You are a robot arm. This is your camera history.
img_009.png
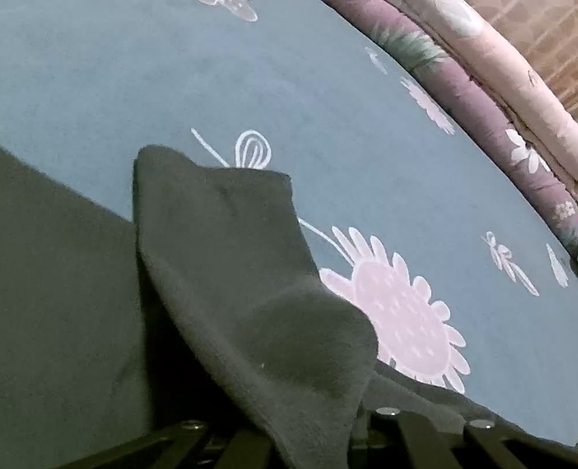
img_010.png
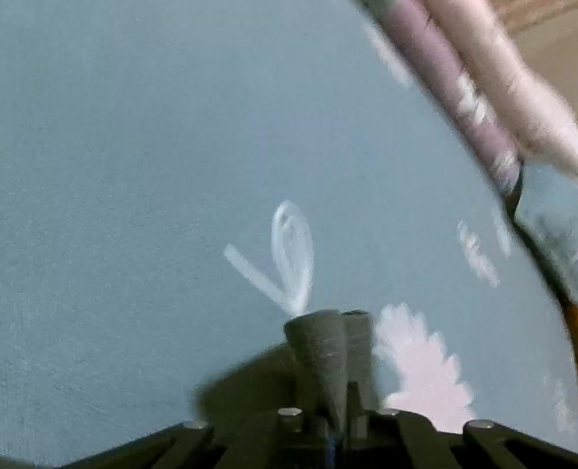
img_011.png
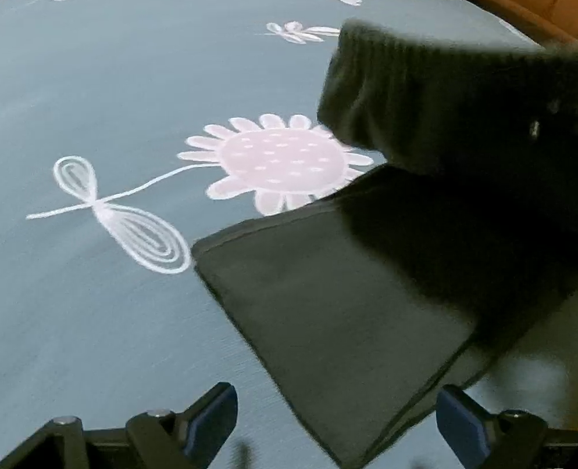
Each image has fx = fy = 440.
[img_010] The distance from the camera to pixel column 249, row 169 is 220 mm.
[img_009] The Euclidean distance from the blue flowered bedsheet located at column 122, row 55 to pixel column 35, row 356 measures 224 mm.
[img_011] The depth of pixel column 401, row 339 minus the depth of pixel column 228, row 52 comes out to -238 mm.
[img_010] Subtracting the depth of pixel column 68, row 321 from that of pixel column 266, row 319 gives 64 mm.
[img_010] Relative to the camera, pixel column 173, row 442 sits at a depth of 86 mm.
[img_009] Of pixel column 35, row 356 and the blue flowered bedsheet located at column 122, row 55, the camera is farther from the blue flowered bedsheet located at column 122, row 55.
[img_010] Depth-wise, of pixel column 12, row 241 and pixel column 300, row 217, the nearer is pixel column 12, row 241.
